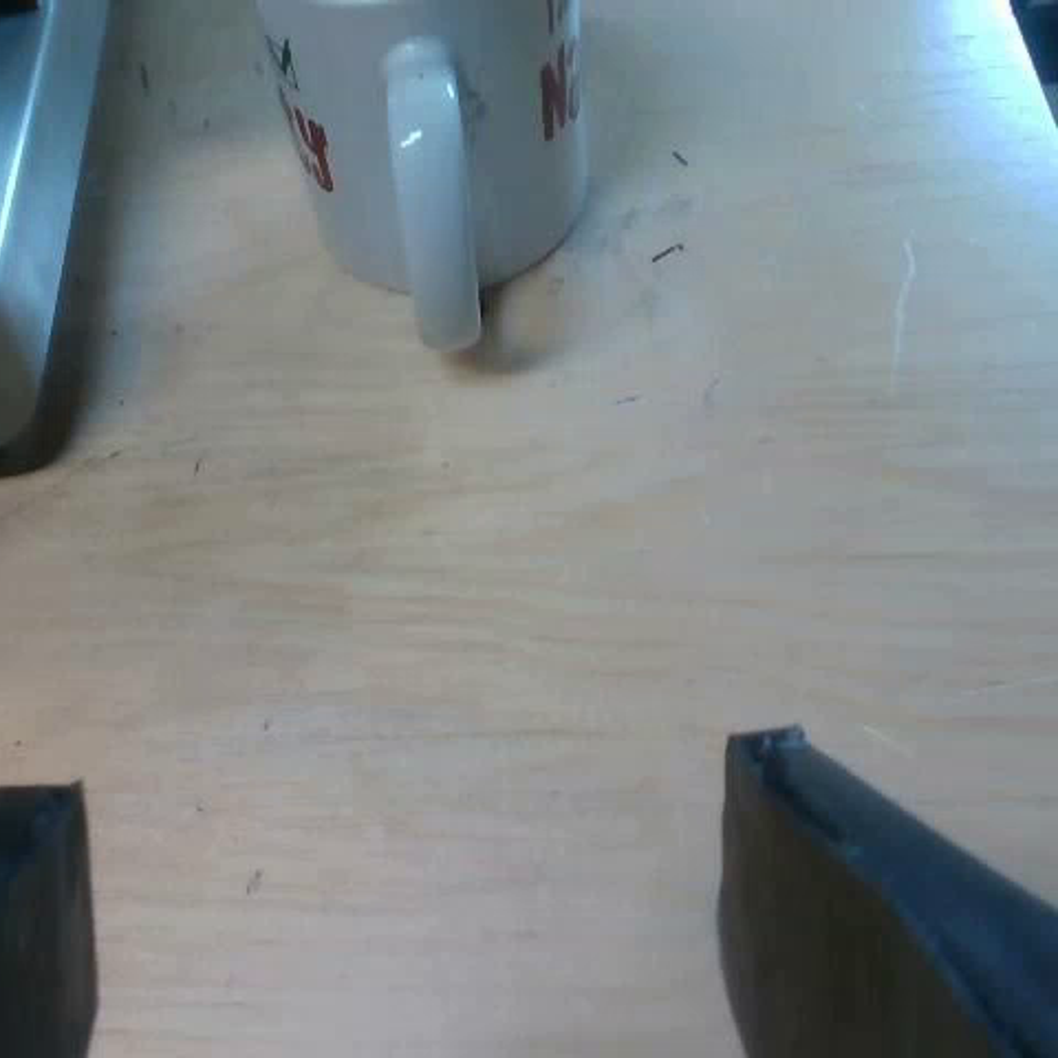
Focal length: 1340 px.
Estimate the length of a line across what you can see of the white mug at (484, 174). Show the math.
Actual size ≈ 7.8 cm
Endpoints: (307, 174), (587, 174)
Size in pixels = 587 − 307 = 280 px
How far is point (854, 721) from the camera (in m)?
0.292
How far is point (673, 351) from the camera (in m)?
0.355
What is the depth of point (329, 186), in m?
0.361
